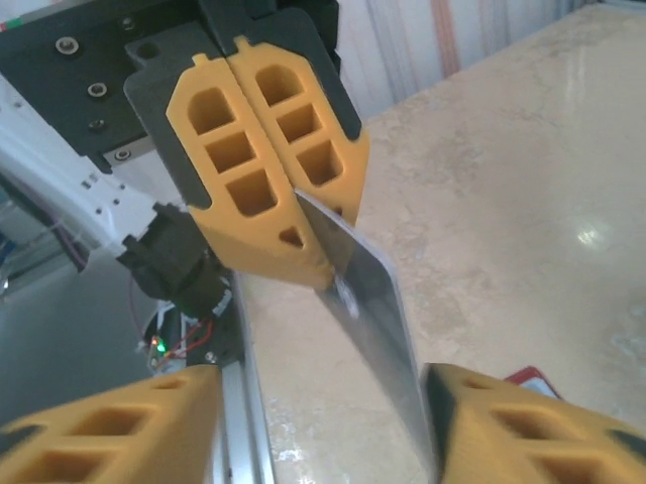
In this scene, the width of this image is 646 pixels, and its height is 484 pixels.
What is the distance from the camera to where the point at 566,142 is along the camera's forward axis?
47.8 centimetres

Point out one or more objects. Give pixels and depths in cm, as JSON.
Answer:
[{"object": "credit card", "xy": [373, 304], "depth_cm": 8.0}]

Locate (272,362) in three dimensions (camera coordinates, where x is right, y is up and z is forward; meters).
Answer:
(-0.052, -0.131, 0.424)

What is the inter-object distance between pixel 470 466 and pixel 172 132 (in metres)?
0.094

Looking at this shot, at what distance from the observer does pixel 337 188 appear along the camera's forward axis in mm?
104

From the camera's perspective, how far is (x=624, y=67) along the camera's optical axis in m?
0.532

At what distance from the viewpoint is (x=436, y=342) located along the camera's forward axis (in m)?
0.368

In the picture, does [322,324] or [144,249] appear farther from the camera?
[322,324]

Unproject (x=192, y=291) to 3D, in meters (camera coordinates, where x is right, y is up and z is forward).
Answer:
(-0.147, -0.060, 0.453)

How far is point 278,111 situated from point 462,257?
36.2 cm

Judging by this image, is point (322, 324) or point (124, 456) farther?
point (322, 324)

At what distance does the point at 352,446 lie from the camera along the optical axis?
334mm

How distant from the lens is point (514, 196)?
17.81 inches

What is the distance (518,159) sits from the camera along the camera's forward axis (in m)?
0.489

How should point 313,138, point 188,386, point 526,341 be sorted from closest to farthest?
point 188,386, point 313,138, point 526,341

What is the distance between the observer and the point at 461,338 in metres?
0.363

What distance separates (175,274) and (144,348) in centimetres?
14.8

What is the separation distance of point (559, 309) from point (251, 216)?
13.46 inches
